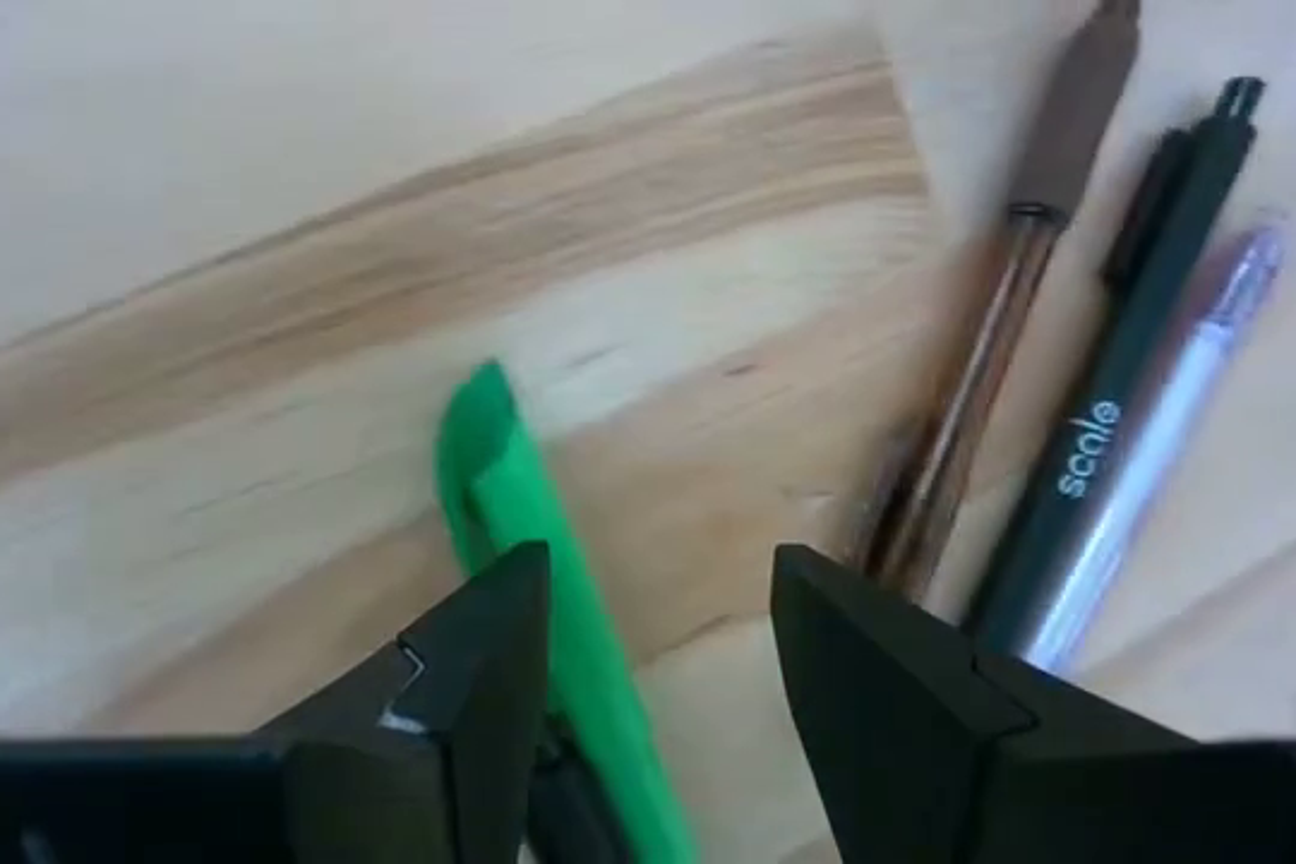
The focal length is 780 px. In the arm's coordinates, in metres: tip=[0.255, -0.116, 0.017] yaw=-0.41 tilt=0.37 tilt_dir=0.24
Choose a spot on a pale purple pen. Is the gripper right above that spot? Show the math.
Pale purple pen: pixel (1198, 363)
Where the gripper would land: (623, 546)
Error right in the picture ≈ 0.102 m
Error up in the picture ≈ 0.029 m
Picture right, in the arm's axes = (cos(yaw), sin(yaw)) = (cos(-0.41), sin(-0.41)) = (0.917, -0.399)
Picture up, in the arm's axes = (-sin(yaw), cos(yaw)) = (0.399, 0.917)
Move = error right · picture right + error up · picture up = 0.102 · (0.917, -0.399) + 0.029 · (0.399, 0.917) = (0.105, -0.014) m
Goal = tip + move = (0.255, -0.116) + (0.105, -0.014) = (0.360, -0.130) m
Length of the move = √(0.105² + (-0.014)²) = 0.106 m
Lined up (within 0.02 m)? 0.106 ≥ 0.02, so no
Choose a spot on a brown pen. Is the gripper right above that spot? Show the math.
Brown pen: pixel (1006, 310)
Where the gripper would land: (623, 546)
Error right in the picture ≈ 0.067 m
Error up in the picture ≈ 0.038 m
Picture right, in the arm's axes = (cos(yaw), sin(yaw)) = (cos(-0.41), sin(-0.41)) = (0.917, -0.399)
Picture up, in the arm's axes = (-sin(yaw), cos(yaw)) = (0.399, 0.917)
Move = error right · picture right + error up · picture up = 0.067 · (0.917, -0.399) + 0.038 · (0.399, 0.917) = (0.077, 0.008) m
Goal = tip + move = (0.255, -0.116) + (0.077, 0.008) = (0.332, -0.108) m
Length of the move = √(0.077² + 0.008²) = 0.077 m
Lined up (within 0.02 m)? 0.077 ≥ 0.02, so no
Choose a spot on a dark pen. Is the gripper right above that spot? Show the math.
Dark pen: pixel (1126, 385)
Where the gripper would land: (623, 546)
Error right in the picture ≈ 0.090 m
Error up in the picture ≈ 0.025 m
Picture right, in the arm's axes = (cos(yaw), sin(yaw)) = (cos(-0.41), sin(-0.41)) = (0.917, -0.399)
Picture up, in the arm's axes = (-sin(yaw), cos(yaw)) = (0.399, 0.917)
Move = error right · picture right + error up · picture up = 0.090 · (0.917, -0.399) + 0.025 · (0.399, 0.917) = (0.093, -0.013) m
Goal = tip + move = (0.255, -0.116) + (0.093, -0.013) = (0.348, -0.129) m
Length of the move = √(0.093² + (-0.013)²) = 0.094 m
Lined up (within 0.02 m)? 0.094 ≥ 0.02, so no
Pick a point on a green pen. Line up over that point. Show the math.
Green pen: pixel (514, 493)
Where the gripper would land: (623, 546)
Error right in the picture ≈ -0.018 m
Error up in the picture ≈ 0.011 m
Picture right, in the arm's axes = (cos(yaw), sin(yaw)) = (cos(-0.41), sin(-0.41)) = (0.917, -0.399)
Picture up, in the arm's axes = (-sin(yaw), cos(yaw)) = (0.399, 0.917)
Move = error right · picture right + error up · picture up = -0.018 · (0.917, -0.399) + 0.011 · (0.399, 0.917) = (-0.012, 0.017) m
Goal = tip + move = (0.255, -0.116) + (-0.012, 0.017) = (0.243, -0.099) m
Length of the move = √((-0.012)² + 0.017²) = 0.021 m
Lined up before the move (within 0.02 m)? 0.021 ≥ 0.02, so no
